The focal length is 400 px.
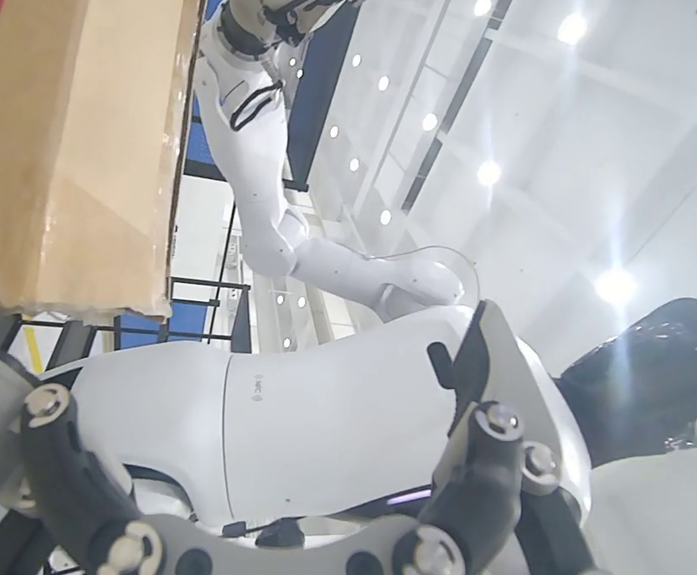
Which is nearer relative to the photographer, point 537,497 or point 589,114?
point 537,497

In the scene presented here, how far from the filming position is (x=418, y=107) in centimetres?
610.9

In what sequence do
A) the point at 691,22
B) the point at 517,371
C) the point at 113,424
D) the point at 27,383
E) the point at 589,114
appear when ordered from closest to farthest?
the point at 27,383, the point at 517,371, the point at 113,424, the point at 691,22, the point at 589,114

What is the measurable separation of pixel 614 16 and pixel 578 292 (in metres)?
2.935

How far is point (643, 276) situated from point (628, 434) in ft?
15.354

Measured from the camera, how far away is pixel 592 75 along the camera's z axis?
463.4cm

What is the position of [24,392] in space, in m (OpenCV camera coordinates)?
(-0.067, 0.022, 0.073)

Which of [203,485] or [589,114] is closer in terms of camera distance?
[203,485]

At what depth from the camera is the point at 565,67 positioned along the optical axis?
15.886 ft

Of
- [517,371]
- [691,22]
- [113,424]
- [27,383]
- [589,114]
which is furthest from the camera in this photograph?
[589,114]

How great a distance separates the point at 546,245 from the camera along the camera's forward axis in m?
5.104

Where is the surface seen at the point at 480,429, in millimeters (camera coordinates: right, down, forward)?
(26, 28, 84)

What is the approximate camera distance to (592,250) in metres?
4.779

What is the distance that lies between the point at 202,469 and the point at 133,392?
0.406 ft

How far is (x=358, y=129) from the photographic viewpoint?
6.694 meters

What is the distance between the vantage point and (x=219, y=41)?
0.405m

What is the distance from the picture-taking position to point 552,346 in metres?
5.089

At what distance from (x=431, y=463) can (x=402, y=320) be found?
19.7 centimetres

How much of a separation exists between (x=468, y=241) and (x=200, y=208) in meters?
3.920

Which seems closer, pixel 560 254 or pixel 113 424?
pixel 113 424

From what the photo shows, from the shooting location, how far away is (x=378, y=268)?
702 mm

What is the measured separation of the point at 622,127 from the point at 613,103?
28.6cm

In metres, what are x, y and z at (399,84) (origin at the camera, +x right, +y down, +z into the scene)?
(0.757, -3.040, 6.128)
